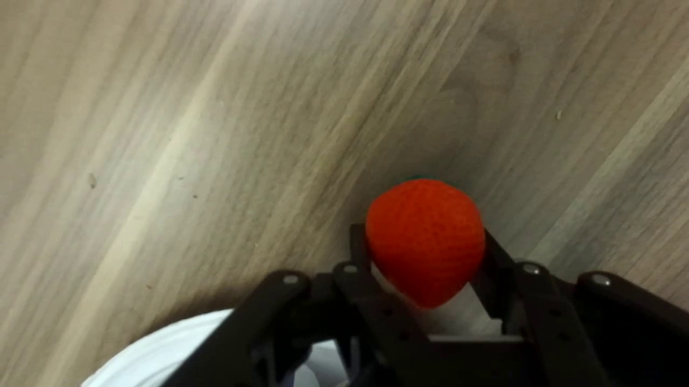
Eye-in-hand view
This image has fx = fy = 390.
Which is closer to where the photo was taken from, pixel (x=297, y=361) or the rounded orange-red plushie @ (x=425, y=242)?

I'd say pixel (x=297, y=361).

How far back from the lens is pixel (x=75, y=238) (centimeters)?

I'd estimate 16.9 cm.

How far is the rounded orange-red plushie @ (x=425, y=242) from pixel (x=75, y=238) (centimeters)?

The distance is about 14.7 cm.

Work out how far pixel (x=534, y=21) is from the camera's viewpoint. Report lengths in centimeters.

Approximately 15.0 cm.

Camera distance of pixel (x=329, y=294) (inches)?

Somewhere near 4.7 in.

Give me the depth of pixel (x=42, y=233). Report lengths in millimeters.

Roughly 167 mm.

